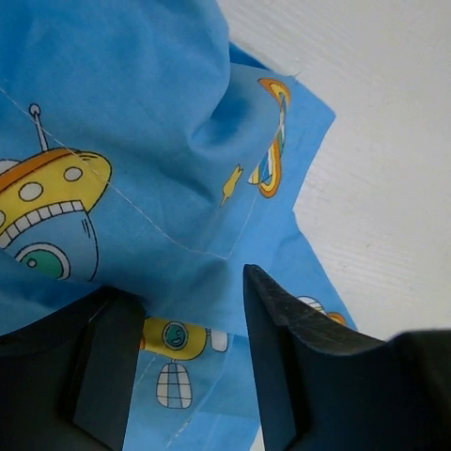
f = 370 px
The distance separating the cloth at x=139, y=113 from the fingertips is 67 millimetres.
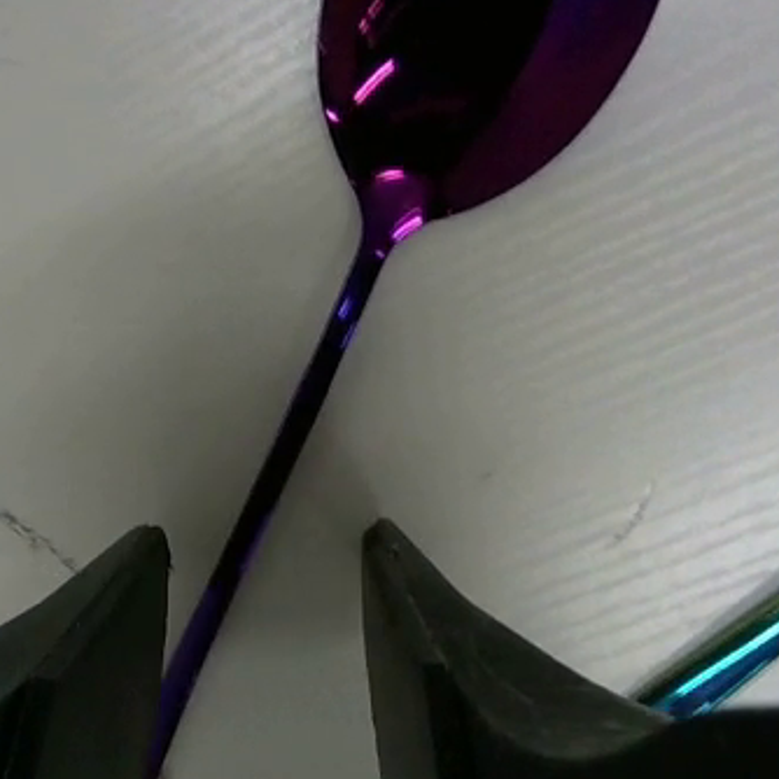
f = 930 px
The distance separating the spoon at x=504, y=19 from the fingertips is 85 millimetres.
